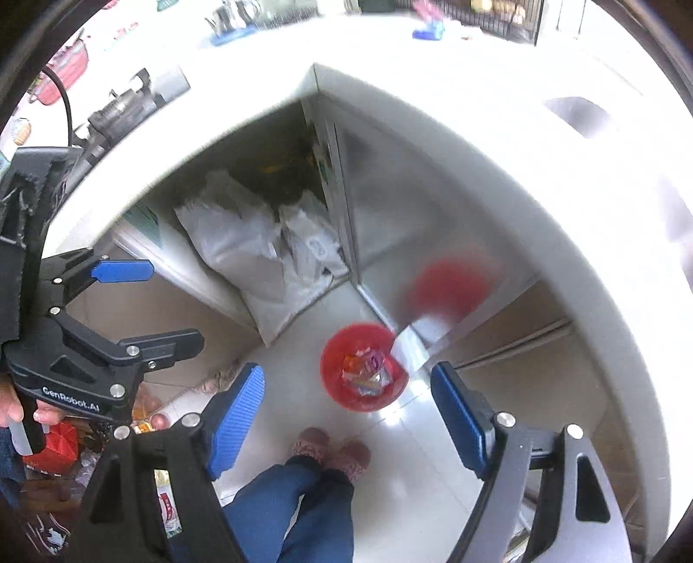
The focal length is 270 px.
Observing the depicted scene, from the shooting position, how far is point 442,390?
0.316ft

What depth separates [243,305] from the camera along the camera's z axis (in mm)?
690

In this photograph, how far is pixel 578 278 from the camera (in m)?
0.109

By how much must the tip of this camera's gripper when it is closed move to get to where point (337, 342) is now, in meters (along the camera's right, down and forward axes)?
(-0.036, 0.081, 0.532)

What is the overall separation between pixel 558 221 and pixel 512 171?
39 millimetres

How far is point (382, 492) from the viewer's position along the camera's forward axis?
25.88 inches

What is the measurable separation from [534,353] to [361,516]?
779mm

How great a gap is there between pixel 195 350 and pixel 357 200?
35.1 cm

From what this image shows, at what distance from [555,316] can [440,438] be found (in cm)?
69.7

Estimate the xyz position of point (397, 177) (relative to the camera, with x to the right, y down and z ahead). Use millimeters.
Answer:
(48, -123, 253)

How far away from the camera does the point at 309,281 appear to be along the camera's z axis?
2.498 feet

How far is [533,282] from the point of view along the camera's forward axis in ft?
0.531

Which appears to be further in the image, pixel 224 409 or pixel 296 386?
pixel 296 386

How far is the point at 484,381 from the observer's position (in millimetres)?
388

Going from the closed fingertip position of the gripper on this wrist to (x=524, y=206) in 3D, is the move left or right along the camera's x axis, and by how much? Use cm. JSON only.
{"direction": "right", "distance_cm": 9.9}

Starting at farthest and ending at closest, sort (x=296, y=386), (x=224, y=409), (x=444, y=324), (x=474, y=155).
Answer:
(x=296, y=386), (x=444, y=324), (x=474, y=155), (x=224, y=409)

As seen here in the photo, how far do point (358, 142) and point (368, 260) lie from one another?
0.330m

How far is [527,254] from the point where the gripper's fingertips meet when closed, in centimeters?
12.9

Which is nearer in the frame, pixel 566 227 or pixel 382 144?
pixel 566 227

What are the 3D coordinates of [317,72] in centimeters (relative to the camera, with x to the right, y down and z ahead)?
(-3.7, -24.4, 21.2)

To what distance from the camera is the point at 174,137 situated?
0.625 ft

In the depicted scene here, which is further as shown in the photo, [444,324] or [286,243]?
[286,243]

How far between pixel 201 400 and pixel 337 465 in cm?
52.3

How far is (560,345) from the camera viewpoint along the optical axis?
6.77 inches

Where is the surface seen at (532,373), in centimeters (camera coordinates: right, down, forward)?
(20.4, 8.7, 24.0)

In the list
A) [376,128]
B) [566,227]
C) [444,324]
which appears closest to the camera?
[566,227]

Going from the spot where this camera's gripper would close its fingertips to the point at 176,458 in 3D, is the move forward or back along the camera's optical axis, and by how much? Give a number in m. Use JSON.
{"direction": "back", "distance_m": 0.080}
